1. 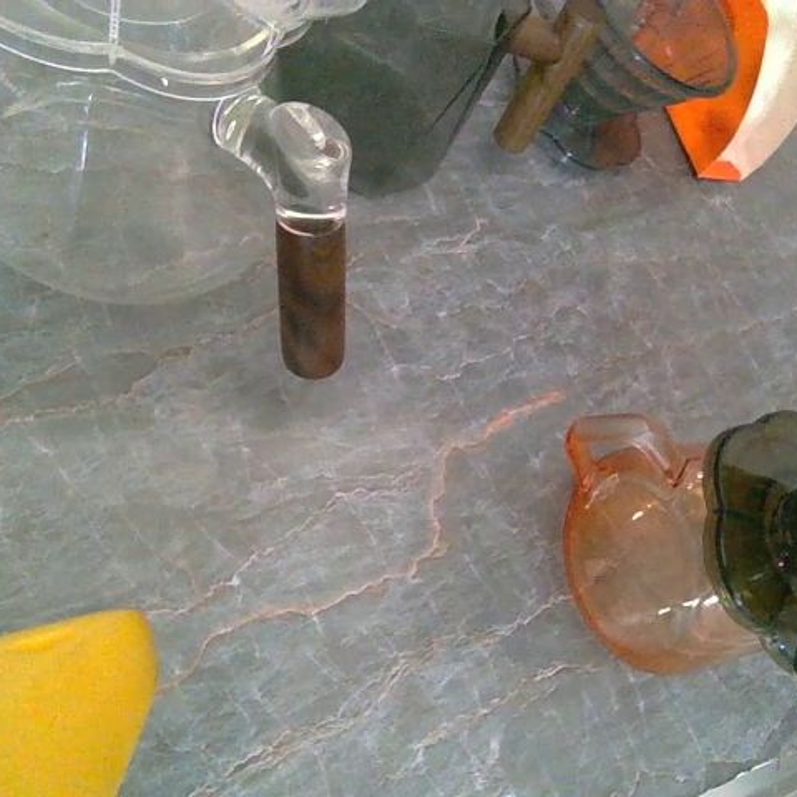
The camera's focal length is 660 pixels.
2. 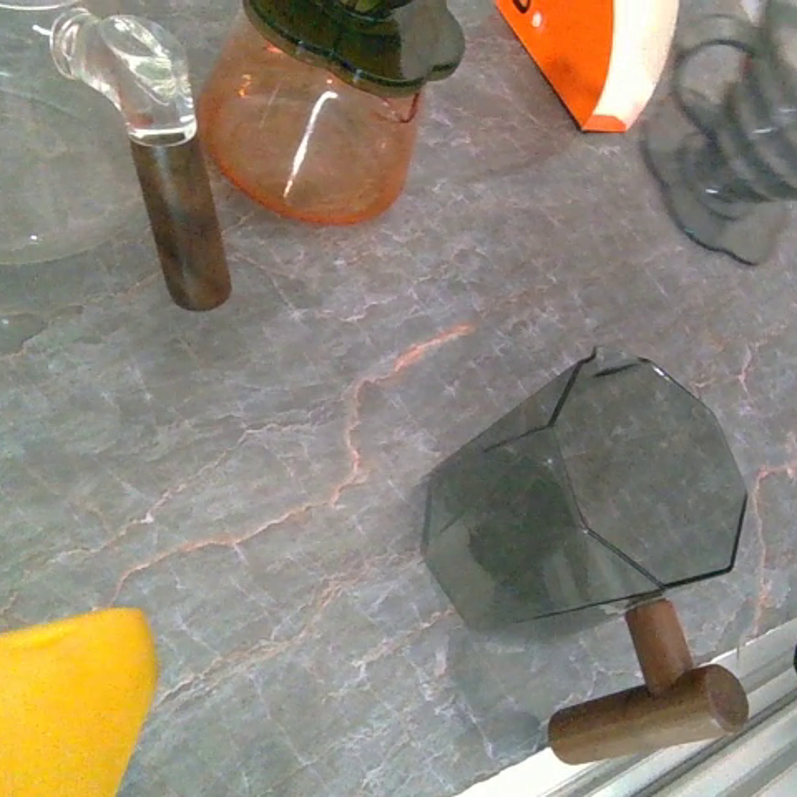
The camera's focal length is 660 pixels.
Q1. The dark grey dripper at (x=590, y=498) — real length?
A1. 12.3 centimeters

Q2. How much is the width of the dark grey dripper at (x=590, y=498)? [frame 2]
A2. 7.4 centimeters

